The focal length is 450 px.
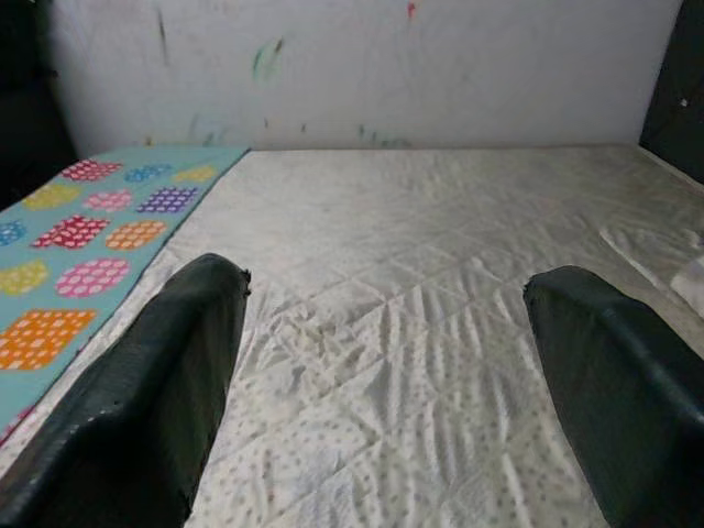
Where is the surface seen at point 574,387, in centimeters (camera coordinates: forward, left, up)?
(8.4, -4.2, -2.4)

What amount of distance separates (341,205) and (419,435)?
0.660 m

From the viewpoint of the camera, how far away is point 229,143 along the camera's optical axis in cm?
149.1

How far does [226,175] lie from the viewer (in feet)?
4.218

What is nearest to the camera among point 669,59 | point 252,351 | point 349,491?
point 349,491

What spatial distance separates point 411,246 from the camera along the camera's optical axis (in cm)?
91.0

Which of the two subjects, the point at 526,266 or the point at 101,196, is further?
the point at 101,196

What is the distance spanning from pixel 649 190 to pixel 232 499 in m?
1.135

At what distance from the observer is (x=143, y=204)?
1129mm

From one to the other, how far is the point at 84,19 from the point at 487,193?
4.179 feet

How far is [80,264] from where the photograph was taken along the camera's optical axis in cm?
90.5

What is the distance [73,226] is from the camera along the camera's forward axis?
3.427 feet

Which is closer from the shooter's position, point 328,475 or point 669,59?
point 328,475

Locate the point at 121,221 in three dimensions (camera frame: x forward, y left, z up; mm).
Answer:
(1053, 540, 91)

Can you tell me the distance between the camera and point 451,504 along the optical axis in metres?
0.466

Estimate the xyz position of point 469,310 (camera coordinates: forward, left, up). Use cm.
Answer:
(73.3, -19.1, -8.2)

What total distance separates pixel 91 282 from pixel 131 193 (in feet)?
1.341

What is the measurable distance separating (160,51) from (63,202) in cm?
55.5

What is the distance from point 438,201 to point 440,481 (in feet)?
2.363

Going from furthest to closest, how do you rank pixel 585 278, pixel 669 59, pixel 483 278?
pixel 669 59 > pixel 483 278 > pixel 585 278

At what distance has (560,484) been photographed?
0.480m

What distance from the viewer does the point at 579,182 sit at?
1.151 meters

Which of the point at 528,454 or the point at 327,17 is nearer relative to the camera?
the point at 528,454
